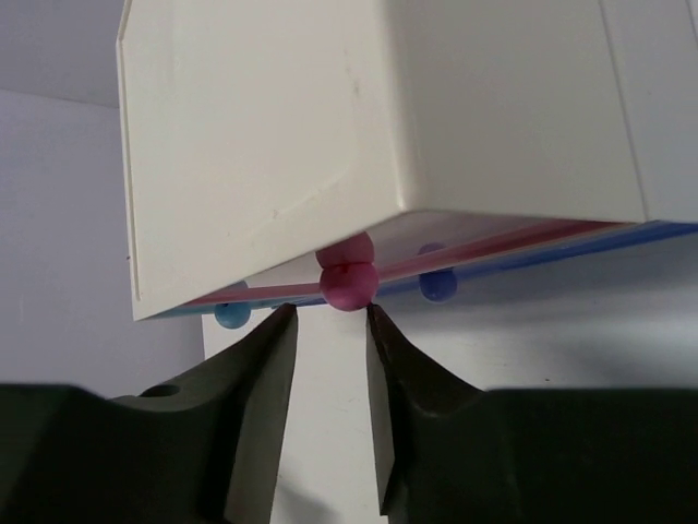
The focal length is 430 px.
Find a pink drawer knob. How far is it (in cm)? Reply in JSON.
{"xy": [349, 286], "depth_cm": 13.0}
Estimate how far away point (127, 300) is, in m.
0.671
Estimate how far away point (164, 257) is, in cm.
17.8
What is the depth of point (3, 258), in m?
0.588
